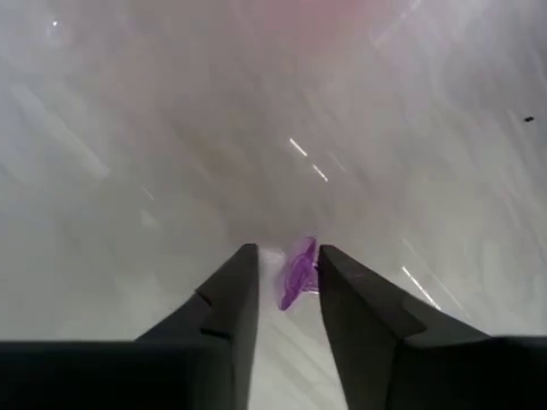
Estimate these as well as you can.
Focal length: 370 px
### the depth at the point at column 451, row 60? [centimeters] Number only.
11.4

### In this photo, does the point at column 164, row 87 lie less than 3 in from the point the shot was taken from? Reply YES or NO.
NO

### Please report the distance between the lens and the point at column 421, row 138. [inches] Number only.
4.6

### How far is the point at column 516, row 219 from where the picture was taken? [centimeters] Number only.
12.6

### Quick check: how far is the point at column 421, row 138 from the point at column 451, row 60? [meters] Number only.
0.025

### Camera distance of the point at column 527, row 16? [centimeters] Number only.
11.5

